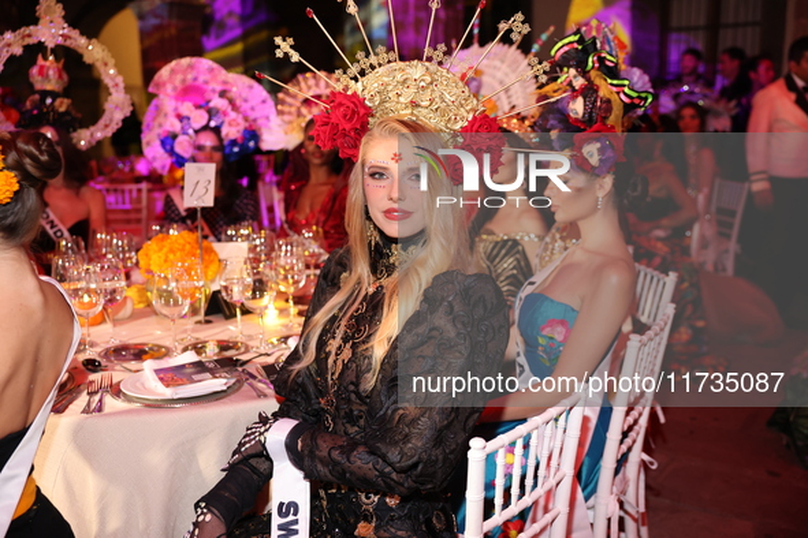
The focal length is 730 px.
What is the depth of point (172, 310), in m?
2.199
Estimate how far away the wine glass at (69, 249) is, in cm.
295.6
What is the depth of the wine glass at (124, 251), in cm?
306.0
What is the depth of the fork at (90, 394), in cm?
196.9
